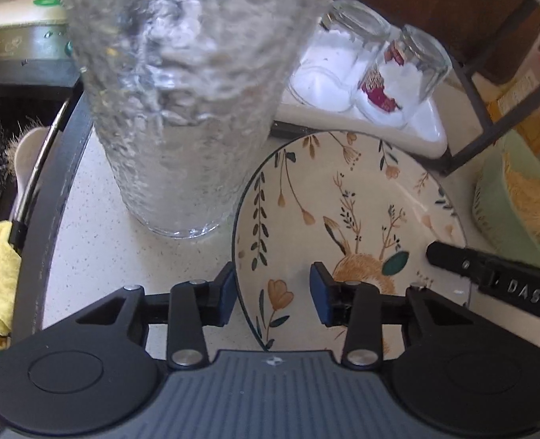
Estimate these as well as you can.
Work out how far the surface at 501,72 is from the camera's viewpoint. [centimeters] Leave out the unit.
21.3
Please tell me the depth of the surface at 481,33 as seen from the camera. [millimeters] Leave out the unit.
179
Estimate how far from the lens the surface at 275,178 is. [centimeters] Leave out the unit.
18.4
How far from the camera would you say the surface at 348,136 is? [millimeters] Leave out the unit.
202
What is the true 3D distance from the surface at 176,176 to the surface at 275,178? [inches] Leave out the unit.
3.4
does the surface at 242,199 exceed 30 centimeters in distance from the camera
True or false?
false
